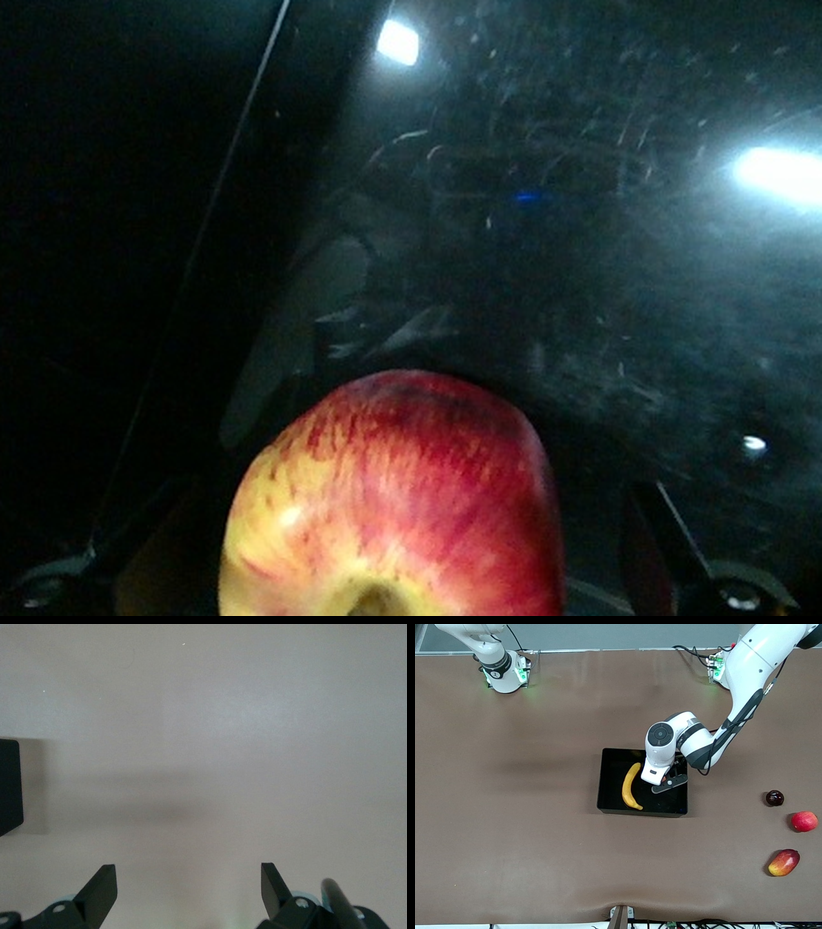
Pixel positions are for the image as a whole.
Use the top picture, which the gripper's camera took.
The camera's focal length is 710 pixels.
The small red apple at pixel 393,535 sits 117 millimetres from the camera.
